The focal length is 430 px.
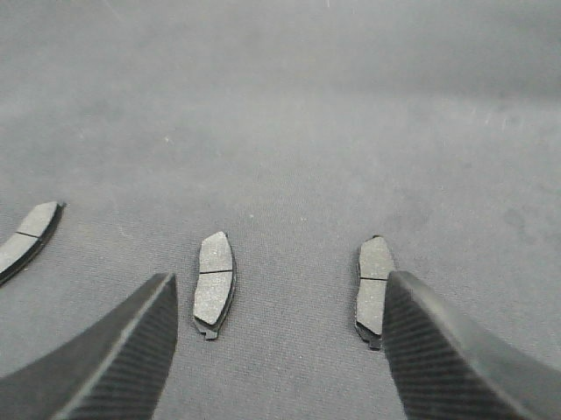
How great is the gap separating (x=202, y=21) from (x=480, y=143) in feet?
1.710

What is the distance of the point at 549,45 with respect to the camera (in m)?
0.656

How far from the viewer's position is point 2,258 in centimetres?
44.6

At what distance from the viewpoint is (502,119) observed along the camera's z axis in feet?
1.809

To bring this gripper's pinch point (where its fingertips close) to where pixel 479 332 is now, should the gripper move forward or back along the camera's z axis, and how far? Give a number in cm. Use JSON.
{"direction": "back", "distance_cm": 2.6}

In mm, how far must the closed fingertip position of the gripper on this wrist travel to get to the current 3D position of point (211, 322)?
283

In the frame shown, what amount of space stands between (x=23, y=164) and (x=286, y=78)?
375 mm

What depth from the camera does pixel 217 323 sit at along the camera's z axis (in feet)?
1.281

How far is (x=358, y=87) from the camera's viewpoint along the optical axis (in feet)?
2.039

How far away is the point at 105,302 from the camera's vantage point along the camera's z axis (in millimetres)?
419

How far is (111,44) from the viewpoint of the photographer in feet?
2.453

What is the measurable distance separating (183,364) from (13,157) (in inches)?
15.08

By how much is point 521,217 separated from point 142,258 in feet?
1.286

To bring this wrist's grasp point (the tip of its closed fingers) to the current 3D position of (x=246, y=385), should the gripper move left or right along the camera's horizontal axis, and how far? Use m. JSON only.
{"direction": "left", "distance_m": 0.027}

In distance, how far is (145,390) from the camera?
0.311 feet

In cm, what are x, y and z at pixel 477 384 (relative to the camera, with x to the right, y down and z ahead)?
(3.2, 3.1, 7.2)

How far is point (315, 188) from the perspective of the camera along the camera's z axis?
1.624 feet

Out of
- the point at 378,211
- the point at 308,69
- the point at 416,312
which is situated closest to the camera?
the point at 416,312

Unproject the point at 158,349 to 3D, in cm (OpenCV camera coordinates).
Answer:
(-2.8, 3.6, 10.2)

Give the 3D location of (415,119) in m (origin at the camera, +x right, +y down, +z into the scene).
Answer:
(0.177, -0.100, 0.564)

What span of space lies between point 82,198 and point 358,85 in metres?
0.397

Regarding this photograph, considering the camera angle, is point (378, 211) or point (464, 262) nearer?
point (464, 262)

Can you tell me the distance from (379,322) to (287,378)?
90mm

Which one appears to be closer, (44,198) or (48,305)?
(48,305)

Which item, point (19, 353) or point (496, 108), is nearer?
point (19, 353)

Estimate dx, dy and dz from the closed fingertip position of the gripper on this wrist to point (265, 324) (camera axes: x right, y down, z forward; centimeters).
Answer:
(-1.3, 8.6, 27.1)

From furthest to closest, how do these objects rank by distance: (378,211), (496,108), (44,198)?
(496,108) → (44,198) → (378,211)
